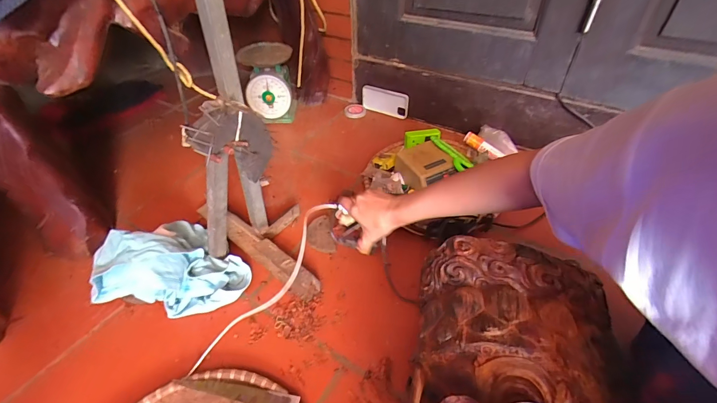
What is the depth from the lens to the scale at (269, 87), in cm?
107.5
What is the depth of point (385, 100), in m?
1.077
